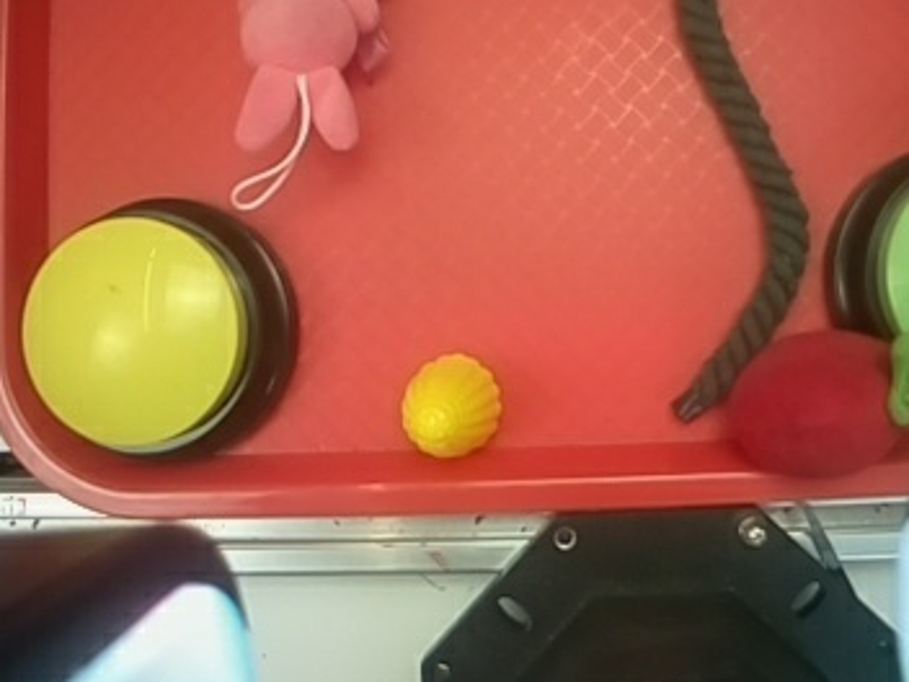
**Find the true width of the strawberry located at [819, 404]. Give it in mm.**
Roughly 51 mm

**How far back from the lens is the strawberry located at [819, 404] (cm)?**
Roughly 24.5 cm

